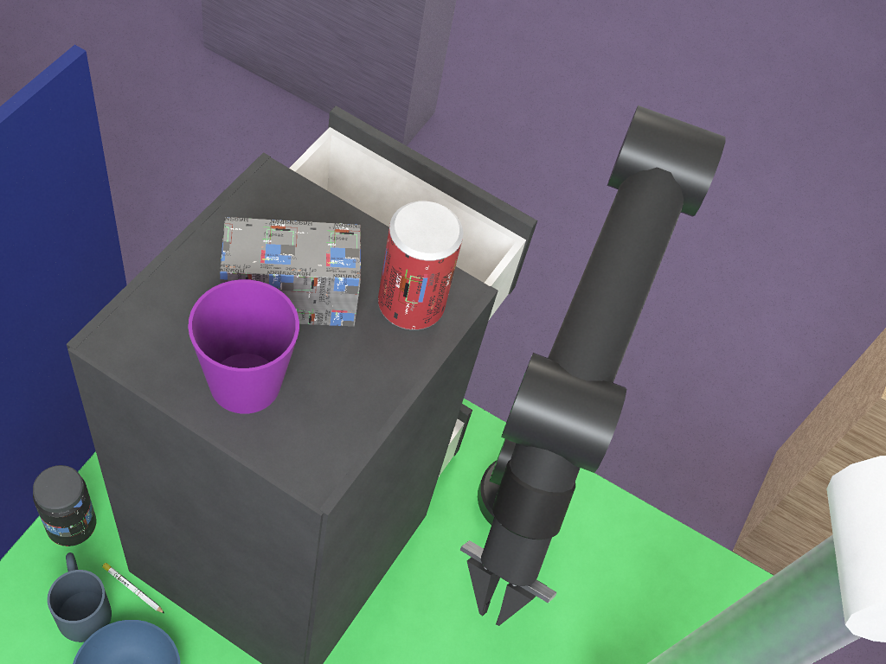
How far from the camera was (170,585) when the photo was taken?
140.8cm

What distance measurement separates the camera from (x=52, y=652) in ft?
4.61

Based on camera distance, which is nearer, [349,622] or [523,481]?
[523,481]

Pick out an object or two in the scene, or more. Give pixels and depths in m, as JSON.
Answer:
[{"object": "cup", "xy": [244, 341], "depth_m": 1.007}, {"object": "can", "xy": [419, 264], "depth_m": 0.970}]

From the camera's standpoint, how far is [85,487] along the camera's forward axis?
1.42 m

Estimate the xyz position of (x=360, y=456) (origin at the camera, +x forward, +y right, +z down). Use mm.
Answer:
(985, -74, 111)

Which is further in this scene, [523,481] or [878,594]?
[523,481]

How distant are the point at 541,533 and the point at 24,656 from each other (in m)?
0.73

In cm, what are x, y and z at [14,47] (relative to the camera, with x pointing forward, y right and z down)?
(301.7, -117.0, -77.6)

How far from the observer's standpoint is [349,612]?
4.602 ft

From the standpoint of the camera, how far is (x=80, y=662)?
4.504 feet

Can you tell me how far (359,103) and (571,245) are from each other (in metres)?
0.68

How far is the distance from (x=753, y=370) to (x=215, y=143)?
1.51 m

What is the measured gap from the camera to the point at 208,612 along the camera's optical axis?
4.581 feet

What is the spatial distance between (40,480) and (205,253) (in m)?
0.50

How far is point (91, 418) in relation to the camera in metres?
1.10

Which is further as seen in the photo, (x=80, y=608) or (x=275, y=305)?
(x=80, y=608)

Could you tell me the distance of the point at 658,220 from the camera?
3.598 ft
